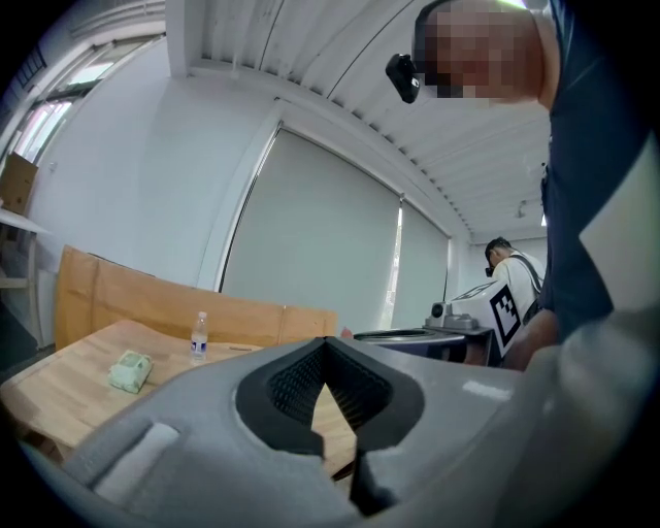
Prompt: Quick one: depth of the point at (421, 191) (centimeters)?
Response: around 198.0 cm

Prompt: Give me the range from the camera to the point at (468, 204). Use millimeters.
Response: around 2219 mm

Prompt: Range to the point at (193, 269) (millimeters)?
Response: around 730 mm

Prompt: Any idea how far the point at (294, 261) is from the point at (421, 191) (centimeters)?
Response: around 207.9 cm

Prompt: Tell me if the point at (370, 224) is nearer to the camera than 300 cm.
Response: yes

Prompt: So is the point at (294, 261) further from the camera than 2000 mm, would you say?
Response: no

